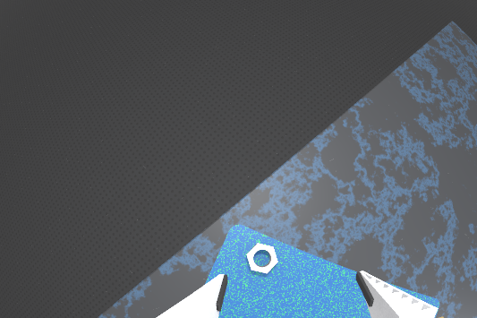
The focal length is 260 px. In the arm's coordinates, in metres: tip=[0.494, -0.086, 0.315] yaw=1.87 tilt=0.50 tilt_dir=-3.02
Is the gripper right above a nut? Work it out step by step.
Nut: pixel (271, 262)
Spot straight below the gripper: (263, 257)
Gap right in the image ≈ 0.010 m
Gap up in the image ≈ -0.006 m
Image right, in the arm's axes = (cos(yaw), sin(yaw)) = (cos(1.87), sin(1.87)) = (-0.295, 0.956)
Image up, in the arm's axes = (-sin(yaw), cos(yaw)) = (-0.956, -0.295)
Move = gap right * image right + gap up * image up = 0.010 * (-0.295, 0.956) + (-0.006) * (-0.956, -0.295) = (0.003, 0.011) m
Goal = tip + move = (0.494, -0.086) + (0.003, 0.011) = (0.497, -0.075) m
Length of the move = sqrt(0.003^2 + 0.011^2) = 0.011 m
Lined up (within 0.02 m)? 0.011 < 0.02, so yes
